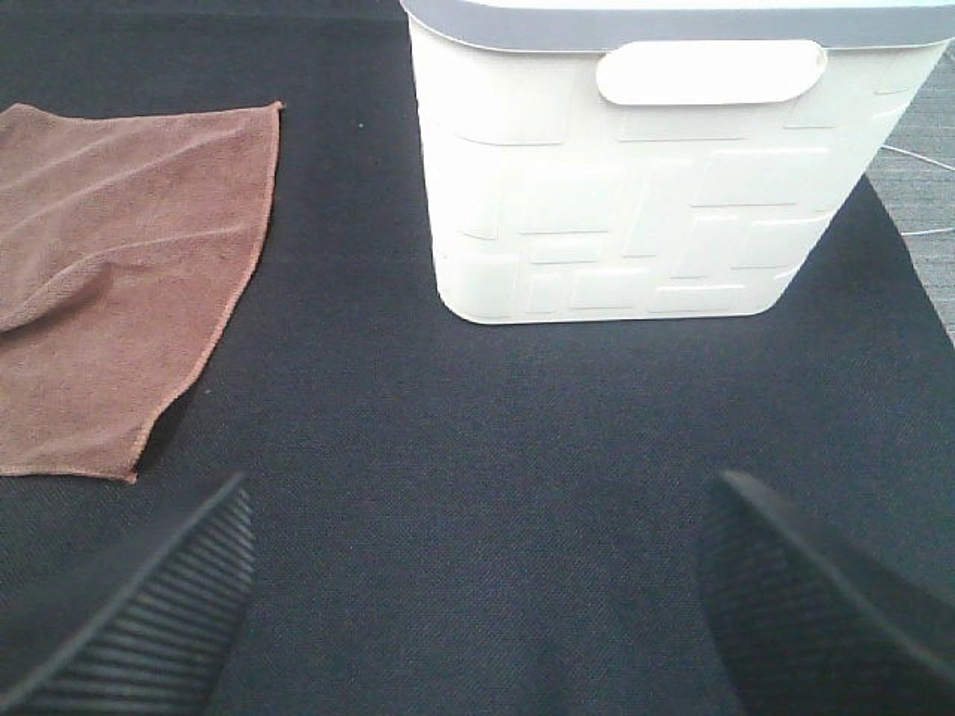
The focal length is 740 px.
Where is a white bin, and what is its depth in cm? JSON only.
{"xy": [658, 193], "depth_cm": 36.7}
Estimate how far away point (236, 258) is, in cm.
47.6
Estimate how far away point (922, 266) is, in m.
0.503
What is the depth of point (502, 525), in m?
0.375
